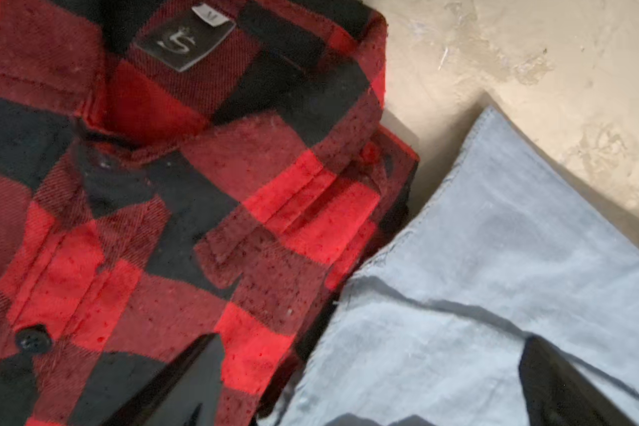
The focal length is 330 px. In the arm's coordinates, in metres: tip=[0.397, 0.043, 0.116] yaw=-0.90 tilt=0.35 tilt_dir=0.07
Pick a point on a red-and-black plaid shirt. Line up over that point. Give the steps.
Red-and-black plaid shirt: at (118, 185)
Spot straight below the gripper: (338, 257)
Offset right in the image ≈ -0.084 m
Offset up in the image ≈ 0.037 m
Image right, in the arm's axes = (cos(yaw), sin(yaw)) = (cos(-0.90), sin(-0.90)) = (0.622, -0.783)
Image up, in the arm's axes = (-sin(yaw), cos(yaw)) = (0.783, 0.622)
Move = offset right × image right + offset up × image up = -0.084 × (0.622, -0.783) + 0.037 × (0.783, 0.622) = (-0.023, 0.089) m
Goal = tip + move = (0.397, 0.043) + (-0.023, 0.089) = (0.374, 0.132) m
Distance to move = √((-0.023)² + 0.089²) = 0.092 m
Lined up to begin with (within 0.02 m)? 0.092 ≥ 0.02, so no
